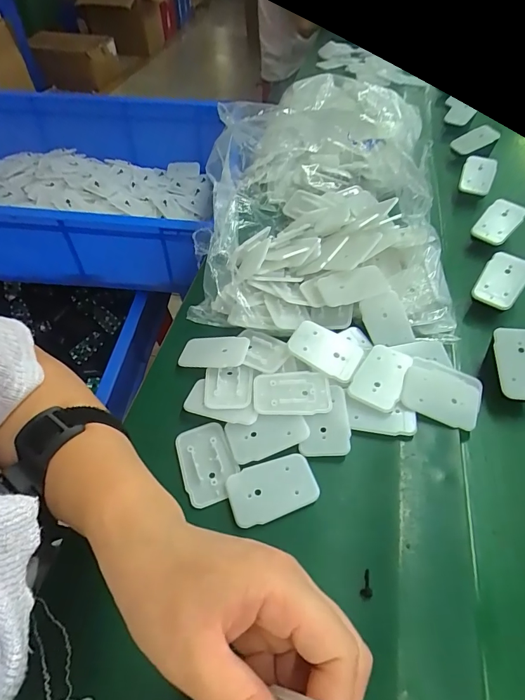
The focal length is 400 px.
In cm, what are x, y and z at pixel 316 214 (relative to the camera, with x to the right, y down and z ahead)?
(6.3, -15.7, 46.3)

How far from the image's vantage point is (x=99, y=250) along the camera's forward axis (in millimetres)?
585

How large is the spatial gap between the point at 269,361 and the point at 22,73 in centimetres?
184.8

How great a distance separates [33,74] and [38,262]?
5.104 ft

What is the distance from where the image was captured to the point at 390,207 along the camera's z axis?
1.401ft

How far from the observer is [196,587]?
158 millimetres

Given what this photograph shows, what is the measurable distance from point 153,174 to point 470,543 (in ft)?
2.53

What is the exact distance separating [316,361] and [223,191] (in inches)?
10.37

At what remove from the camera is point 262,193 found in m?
0.54

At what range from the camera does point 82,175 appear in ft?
2.35

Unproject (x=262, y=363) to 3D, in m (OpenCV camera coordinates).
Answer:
(0.000, 0.013, 0.383)

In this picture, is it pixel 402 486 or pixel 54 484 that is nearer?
pixel 54 484

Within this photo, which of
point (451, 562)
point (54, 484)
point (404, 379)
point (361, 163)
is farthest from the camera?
point (361, 163)

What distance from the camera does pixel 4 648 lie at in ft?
0.53

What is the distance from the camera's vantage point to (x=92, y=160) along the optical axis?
0.76 m

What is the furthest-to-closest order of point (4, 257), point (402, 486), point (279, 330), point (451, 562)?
point (4, 257)
point (279, 330)
point (402, 486)
point (451, 562)

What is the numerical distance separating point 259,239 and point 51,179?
1.600 feet

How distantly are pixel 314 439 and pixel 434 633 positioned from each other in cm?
14.9

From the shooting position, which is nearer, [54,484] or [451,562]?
[54,484]

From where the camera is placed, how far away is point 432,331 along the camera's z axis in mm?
402

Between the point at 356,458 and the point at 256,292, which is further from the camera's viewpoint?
the point at 256,292

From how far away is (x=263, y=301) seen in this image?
427mm

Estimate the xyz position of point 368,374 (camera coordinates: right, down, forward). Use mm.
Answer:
(96, 22, 362)
